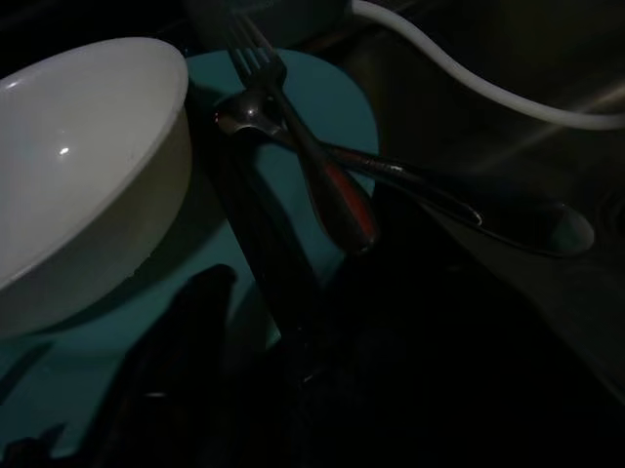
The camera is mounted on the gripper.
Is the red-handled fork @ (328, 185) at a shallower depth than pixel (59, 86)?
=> yes
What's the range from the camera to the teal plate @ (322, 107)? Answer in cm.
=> 17.8 cm
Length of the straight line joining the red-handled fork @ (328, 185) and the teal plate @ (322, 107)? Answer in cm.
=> 6.8 cm
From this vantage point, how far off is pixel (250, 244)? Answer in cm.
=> 12.8 cm
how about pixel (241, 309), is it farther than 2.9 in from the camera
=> yes
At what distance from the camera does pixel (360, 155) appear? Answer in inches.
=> 5.4 in
